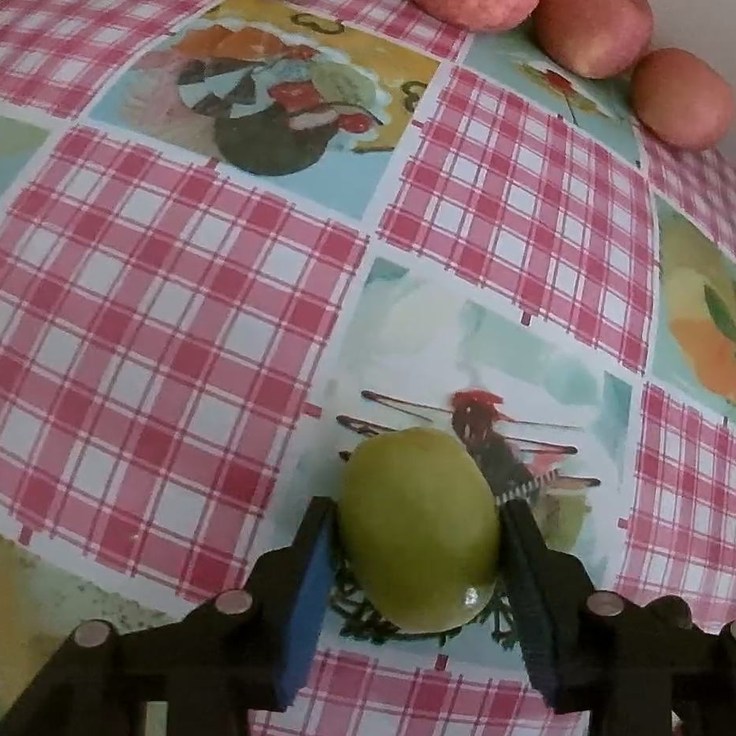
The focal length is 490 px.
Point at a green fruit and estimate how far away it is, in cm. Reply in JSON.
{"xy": [420, 526], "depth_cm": 10.0}
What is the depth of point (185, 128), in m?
0.141
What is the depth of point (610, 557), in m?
0.156
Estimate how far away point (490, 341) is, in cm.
16.1
